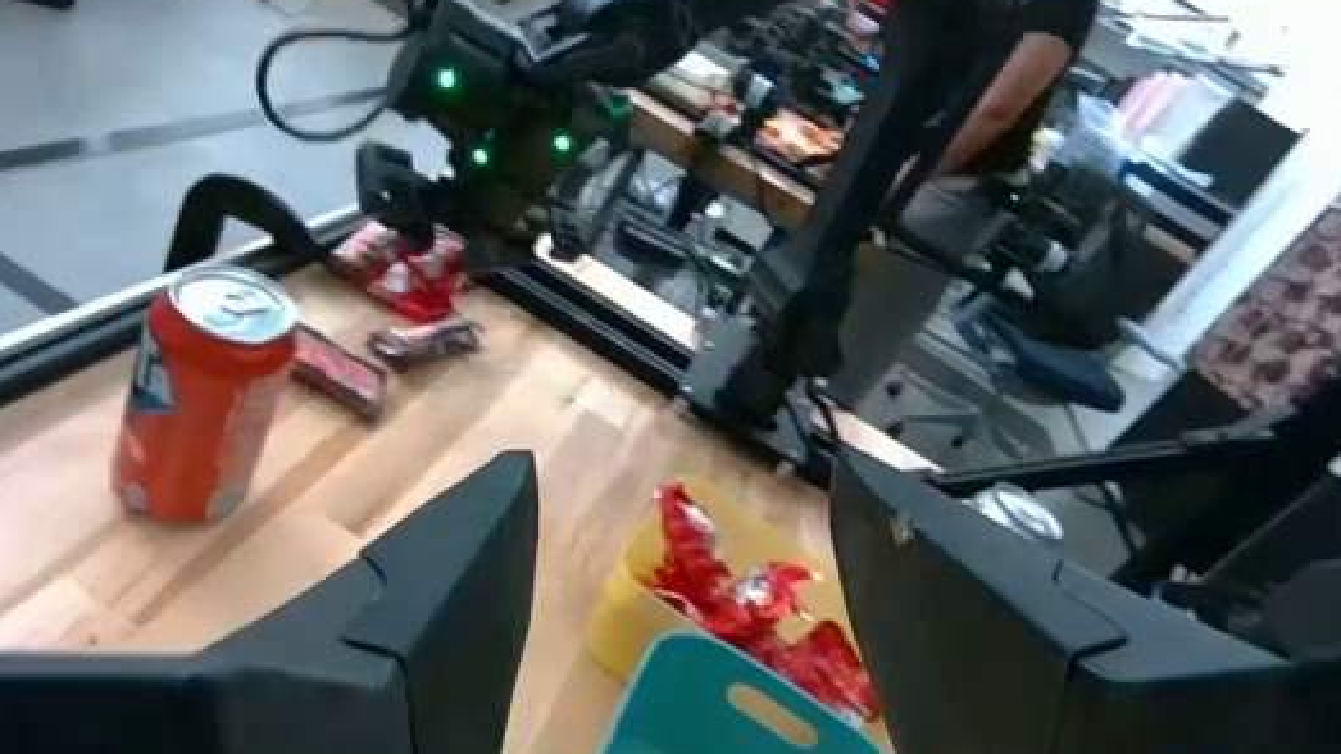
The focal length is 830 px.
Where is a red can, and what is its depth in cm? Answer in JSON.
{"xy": [216, 339], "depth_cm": 35.7}
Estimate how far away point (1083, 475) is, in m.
0.679
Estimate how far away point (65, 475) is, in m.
0.407
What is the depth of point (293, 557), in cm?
43.2
